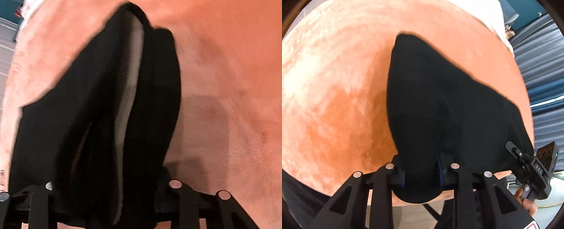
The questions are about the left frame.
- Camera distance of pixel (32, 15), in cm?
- Estimated at 82.7 cm.
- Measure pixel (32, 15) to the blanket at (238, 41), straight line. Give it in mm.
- About 1243 mm apart.
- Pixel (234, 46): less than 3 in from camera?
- No
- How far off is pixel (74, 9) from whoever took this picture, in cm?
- Maybe 37.2 cm.
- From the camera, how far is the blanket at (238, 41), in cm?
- I'd say 12.8 cm.
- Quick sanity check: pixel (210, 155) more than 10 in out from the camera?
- No
